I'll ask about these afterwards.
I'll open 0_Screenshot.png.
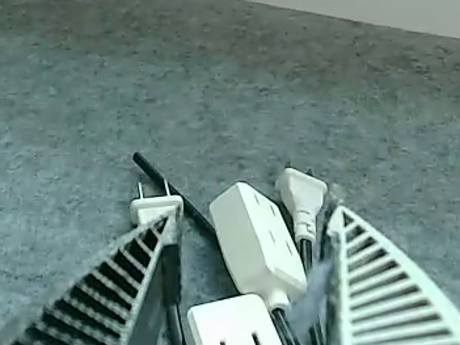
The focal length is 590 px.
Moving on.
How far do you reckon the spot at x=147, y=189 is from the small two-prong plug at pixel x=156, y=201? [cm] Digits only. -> 2.3
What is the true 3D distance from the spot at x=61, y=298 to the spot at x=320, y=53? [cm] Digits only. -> 31.4
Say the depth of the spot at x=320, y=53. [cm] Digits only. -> 38.6
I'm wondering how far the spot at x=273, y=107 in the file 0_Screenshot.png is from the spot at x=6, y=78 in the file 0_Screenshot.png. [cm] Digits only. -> 15.1
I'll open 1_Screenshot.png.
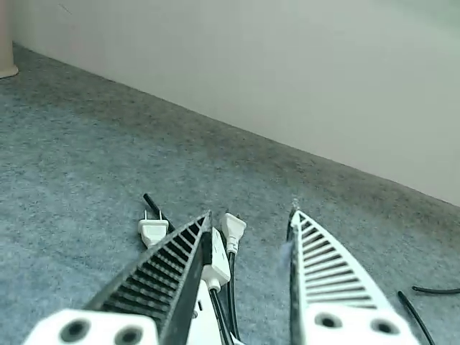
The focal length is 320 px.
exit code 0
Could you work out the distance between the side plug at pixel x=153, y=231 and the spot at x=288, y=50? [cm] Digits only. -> 27.6
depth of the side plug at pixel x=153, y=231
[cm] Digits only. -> 24.8
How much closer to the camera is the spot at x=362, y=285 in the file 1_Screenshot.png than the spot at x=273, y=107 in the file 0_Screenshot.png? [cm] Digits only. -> 24.8
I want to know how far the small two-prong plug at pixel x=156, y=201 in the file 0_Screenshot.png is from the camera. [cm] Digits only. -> 25.4
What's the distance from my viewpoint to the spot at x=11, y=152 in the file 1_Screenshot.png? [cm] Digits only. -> 28.7
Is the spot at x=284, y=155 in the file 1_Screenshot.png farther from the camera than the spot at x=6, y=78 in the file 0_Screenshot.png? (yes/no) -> yes
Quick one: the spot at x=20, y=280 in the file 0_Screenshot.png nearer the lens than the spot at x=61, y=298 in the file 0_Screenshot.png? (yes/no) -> no
